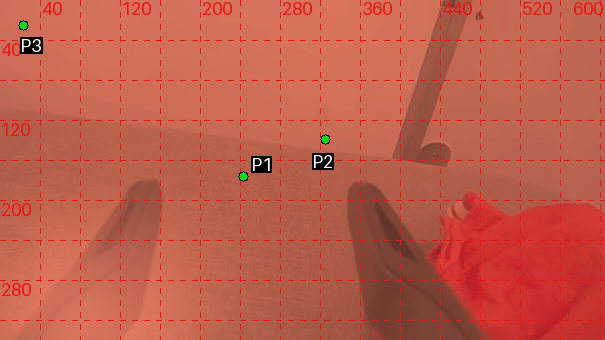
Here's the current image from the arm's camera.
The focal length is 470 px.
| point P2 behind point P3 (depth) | 0.114 metres |
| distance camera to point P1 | 0.349 metres |
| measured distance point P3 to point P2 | 0.375 metres |
